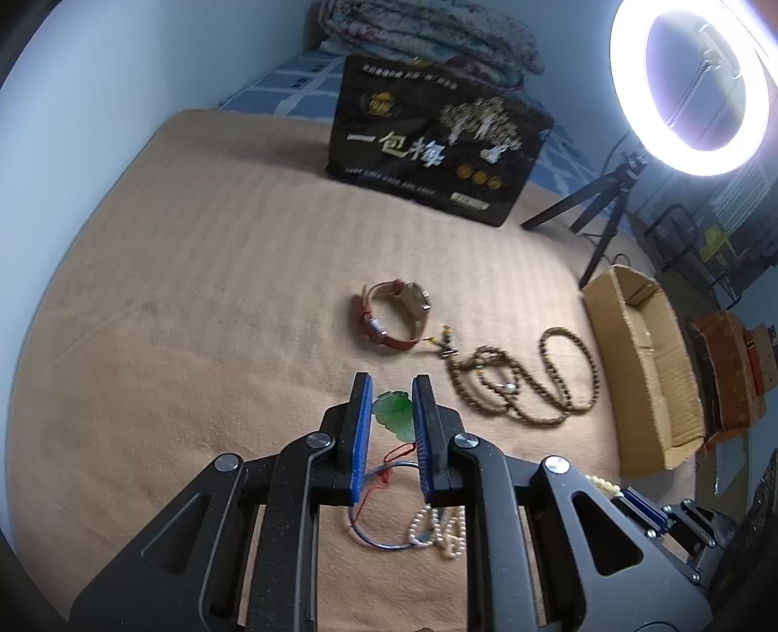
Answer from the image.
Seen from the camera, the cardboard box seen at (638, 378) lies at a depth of 23cm.
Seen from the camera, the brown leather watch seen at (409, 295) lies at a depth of 26cm.
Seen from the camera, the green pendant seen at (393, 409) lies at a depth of 12cm.
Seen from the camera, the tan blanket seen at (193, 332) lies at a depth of 20cm.
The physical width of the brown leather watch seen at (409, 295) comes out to 6cm.
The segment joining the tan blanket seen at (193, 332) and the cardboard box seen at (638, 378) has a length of 43cm.
